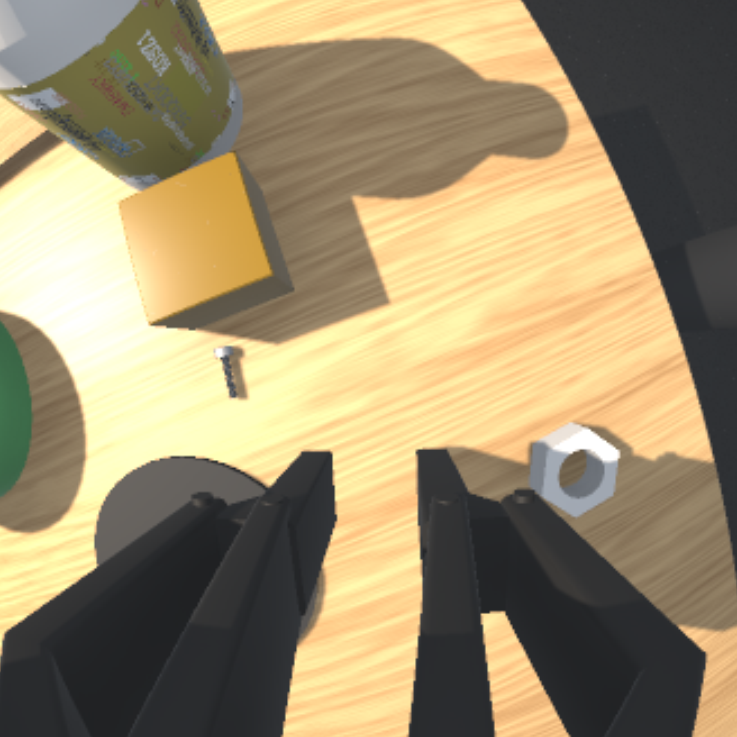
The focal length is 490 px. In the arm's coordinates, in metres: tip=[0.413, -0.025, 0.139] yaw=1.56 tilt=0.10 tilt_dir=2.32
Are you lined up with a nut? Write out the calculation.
Nut: at (592, 477)
Going straight down, the gripper lands at: (373, 448)
Error right in the image ≈ 0.089 m
Error up in the image ≈ -0.016 m
Image right, in the arm's axes = (cos(yaw), sin(yaw)) = (cos(1.56), sin(1.56)) = (0.011, 1.000)
Image up, in the arm's axes = (-sin(yaw), cos(yaw)) = (-1.000, 0.011)
Move = error right * image right + error up * image up = 0.089 * (0.011, 1.000) + (-0.016) * (-1.000, 0.011) = (0.017, 0.089) m
New position = tip + move = (0.413, -0.025) + (0.017, 0.089) = (0.430, 0.064) m
Distance to move = sqrt(0.017^2 + 0.089^2) = 0.091 m
Lined up (within 0.02 m)? 0.091 >= 0.02, so no
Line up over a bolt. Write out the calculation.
Bolt: at (225, 367)
Going straight down, the gripper lands at: (373, 448)
Error right in the image ≈ -0.057 m
Error up in the image ≈ 0.034 m
Image right, in the arm's axes = (cos(yaw), sin(yaw)) = (cos(1.56), sin(1.56)) = (0.011, 1.000)
Image up, in the arm's axes = (-sin(yaw), cos(yaw)) = (-1.000, 0.011)
Move = error right * image right + error up * image up = -0.057 * (0.011, 1.000) + 0.034 * (-1.000, 0.011) = (-0.035, -0.057) m
New position = tip + move = (0.413, -0.025) + (-0.035, -0.057) = (0.378, -0.082) m
Distance to move = sqrt((-0.035)^2 + (-0.057)^2) = 0.067 m
Lined up already (within 0.02 m)? 0.067 >= 0.02, so no
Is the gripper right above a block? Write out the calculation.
Block: at (203, 246)
Going straight down, the gripper lands at: (373, 448)
Error right in the image ≈ -0.053 m
Error up in the image ≈ 0.073 m
Image right, in the arm's axes = (cos(yaw), sin(yaw)) = (cos(1.56), sin(1.56)) = (0.011, 1.000)
Image up, in the arm's axes = (-sin(yaw), cos(yaw)) = (-1.000, 0.011)
Move = error right * image right + error up * image up = -0.053 * (0.011, 1.000) + 0.073 * (-1.000, 0.011) = (-0.074, -0.052) m
New position = tip + move = (0.413, -0.025) + (-0.074, -0.052) = (0.339, -0.077) m
Distance to move = sqrt((-0.074)^2 + (-0.052)^2) = 0.090 m
Lined up (within 0.02 m)? 0.090 >= 0.02, so no
